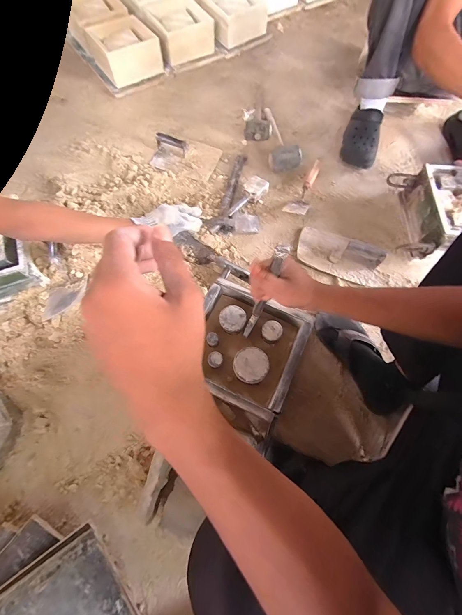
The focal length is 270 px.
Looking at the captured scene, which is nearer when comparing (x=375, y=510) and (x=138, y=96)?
(x=375, y=510)

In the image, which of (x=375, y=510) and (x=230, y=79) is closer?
(x=375, y=510)

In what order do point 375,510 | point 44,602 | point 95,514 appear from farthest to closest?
point 95,514, point 44,602, point 375,510

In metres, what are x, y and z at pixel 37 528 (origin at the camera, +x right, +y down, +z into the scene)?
(-0.372, 0.424, 0.509)

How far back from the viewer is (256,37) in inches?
41.16

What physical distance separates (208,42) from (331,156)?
0.662 m

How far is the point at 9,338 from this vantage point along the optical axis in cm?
66.3

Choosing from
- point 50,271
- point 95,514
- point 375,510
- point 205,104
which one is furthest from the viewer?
point 205,104

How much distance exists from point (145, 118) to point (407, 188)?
891 millimetres

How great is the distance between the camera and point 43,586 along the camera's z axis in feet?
1.509

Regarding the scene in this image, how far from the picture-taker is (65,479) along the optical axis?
0.584 m

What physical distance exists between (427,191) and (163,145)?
0.799 meters

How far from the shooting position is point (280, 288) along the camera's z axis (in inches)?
15.28

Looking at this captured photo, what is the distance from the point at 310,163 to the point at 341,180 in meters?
0.116

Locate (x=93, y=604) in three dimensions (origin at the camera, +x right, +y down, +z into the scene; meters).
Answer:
(-0.247, 0.532, 0.476)

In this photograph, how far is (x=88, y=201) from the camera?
2.492 ft

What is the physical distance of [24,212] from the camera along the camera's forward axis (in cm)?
50.1

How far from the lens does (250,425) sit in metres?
0.625

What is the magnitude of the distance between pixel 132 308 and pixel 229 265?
55.6 centimetres

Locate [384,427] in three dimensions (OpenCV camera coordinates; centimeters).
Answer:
(35.5, 27.7, 61.5)

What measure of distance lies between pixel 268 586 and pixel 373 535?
317 millimetres

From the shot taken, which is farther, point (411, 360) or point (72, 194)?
point (72, 194)

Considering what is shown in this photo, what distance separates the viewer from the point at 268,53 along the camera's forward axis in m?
1.066
